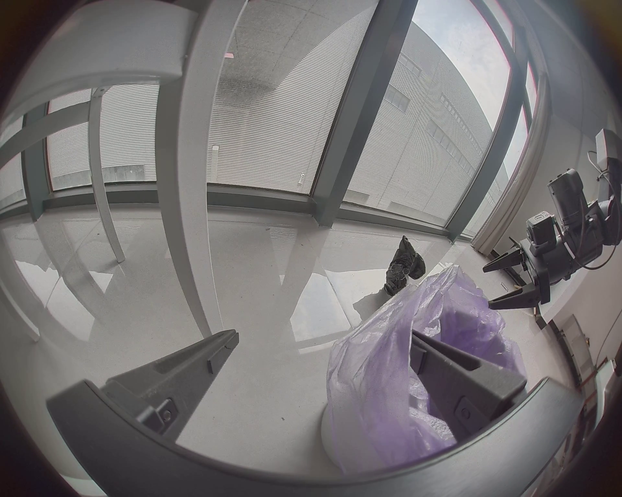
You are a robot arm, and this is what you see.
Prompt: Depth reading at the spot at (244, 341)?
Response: 28.2 cm

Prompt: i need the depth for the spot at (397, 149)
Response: 72.7 cm

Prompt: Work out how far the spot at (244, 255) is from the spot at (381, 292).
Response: 43.8 cm

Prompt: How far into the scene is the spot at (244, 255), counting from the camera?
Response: 45.4 cm

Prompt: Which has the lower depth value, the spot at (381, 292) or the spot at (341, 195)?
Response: the spot at (381, 292)

